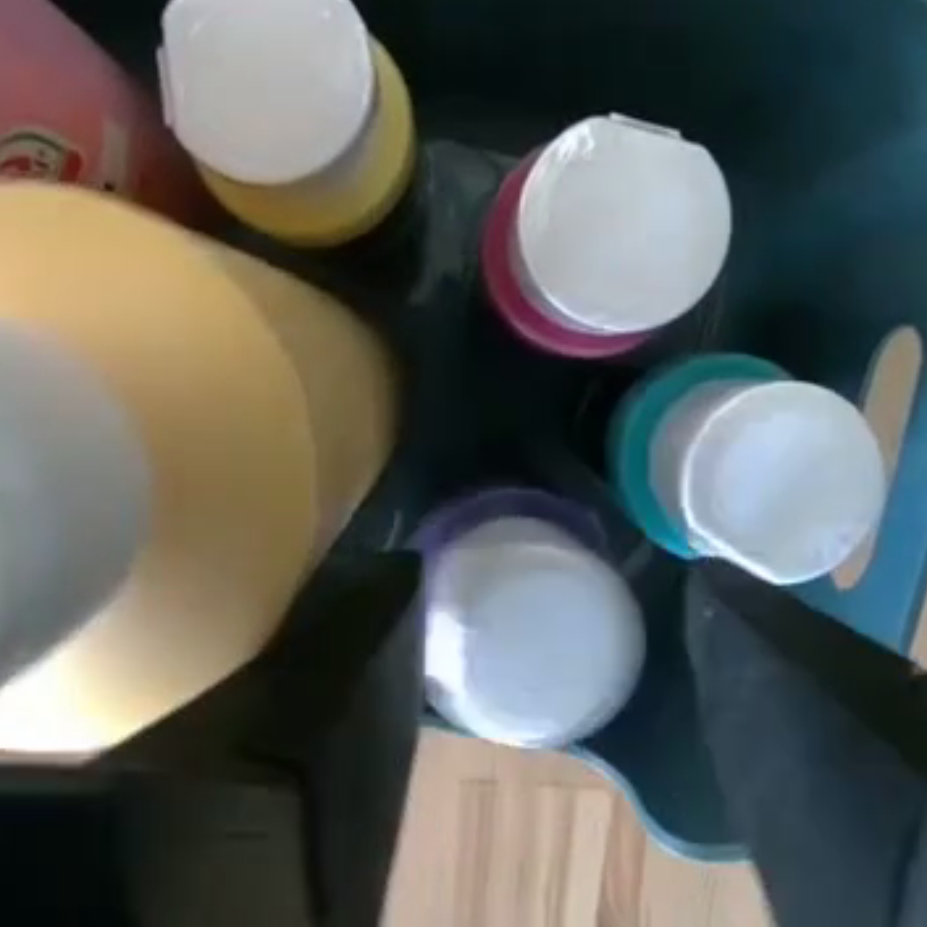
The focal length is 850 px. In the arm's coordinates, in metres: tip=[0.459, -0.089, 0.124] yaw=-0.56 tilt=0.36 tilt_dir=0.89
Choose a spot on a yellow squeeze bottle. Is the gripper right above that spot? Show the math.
Yellow squeeze bottle: pixel (32, 431)
Going straight down, the gripper lands at: (561, 609)
Gap right in the image ~ -0.039 m
Gap up in the image ~ 0.021 m
Image right, in the arm's axes = (cos(yaw), sin(yaw)) = (cos(-0.56), sin(-0.56)) = (0.847, -0.531)
Image up, in the arm's axes = (-sin(yaw), cos(yaw)) = (0.531, 0.847)
Move = gap right * image right + gap up * image up = -0.039 * (0.847, -0.531) + 0.021 * (0.531, 0.847) = (-0.022, 0.038) m
Target = tip + move = (0.459, -0.089) + (-0.022, 0.038) = (0.437, -0.051) m
Distance to move = sqrt((-0.022)**2 + 0.038**2) = 0.044 m
Lined up (within 0.02 m)? 0.044 >= 0.02, so no
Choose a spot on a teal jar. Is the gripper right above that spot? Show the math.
Teal jar: pixel (768, 481)
Going straight down, the gripper lands at: (561, 609)
Gap right in the image ~ 0.028 m
Gap up in the image ~ 0.016 m
Image right, in the arm's axes = (cos(yaw), sin(yaw)) = (cos(-0.56), sin(-0.56)) = (0.847, -0.531)
Image up, in the arm's axes = (-sin(yaw), cos(yaw)) = (0.531, 0.847)
Move = gap right * image right + gap up * image up = 0.028 * (0.847, -0.531) + 0.016 * (0.531, 0.847) = (0.032, -0.001) m
Target = tip + move = (0.459, -0.089) + (0.032, -0.001) = (0.491, -0.090) m
Distance to move = sqrt(0.032**2 + (-0.001)**2) = 0.032 m
Lined up (within 0.02 m)? 0.032 >= 0.02, so no
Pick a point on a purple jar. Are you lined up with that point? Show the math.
Purple jar: pixel (531, 626)
Going straight down, the gripper lands at: (561, 609)
Gap right in the image ~ -0.003 m
Gap up in the image ~ -0.002 m
Image right, in the arm's axes = (cos(yaw), sin(yaw)) = (cos(-0.56), sin(-0.56)) = (0.847, -0.531)
Image up, in the arm's axes = (-sin(yaw), cos(yaw)) = (0.531, 0.847)
Move = gap right * image right + gap up * image up = -0.003 * (0.847, -0.531) + (-0.002) * (0.531, 0.847) = (-0.004, 0.000) m
Target = tip + move = (0.459, -0.089) + (-0.004, 0.000) = (0.455, -0.089) m
Distance to move = sqrt((-0.004)**2 + 0.000**2) = 0.004 m
Lined up (within 0.02 m)? 0.004 < 0.02, so yes
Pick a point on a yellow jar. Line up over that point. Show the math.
Yellow jar: pixel (269, 87)
Going straight down, the gripper lands at: (561, 609)
Gap right in the image ~ -0.035 m
Gap up in the image ~ 0.064 m
Image right, in the arm's axes = (cos(yaw), sin(yaw)) = (cos(-0.56), sin(-0.56)) = (0.847, -0.531)
Image up, in the arm's axes = (-sin(yaw), cos(yaw)) = (0.531, 0.847)
Move = gap right * image right + gap up * image up = -0.035 * (0.847, -0.531) + 0.064 * (0.531, 0.847) = (0.004, 0.073) m
Target = tip + move = (0.459, -0.089) + (0.004, 0.073) = (0.463, -0.016) m
Distance to move = sqrt(0.004**2 + 0.073**2) = 0.073 m
Already lined up (within 0.02 m)? 0.073 >= 0.02, so no
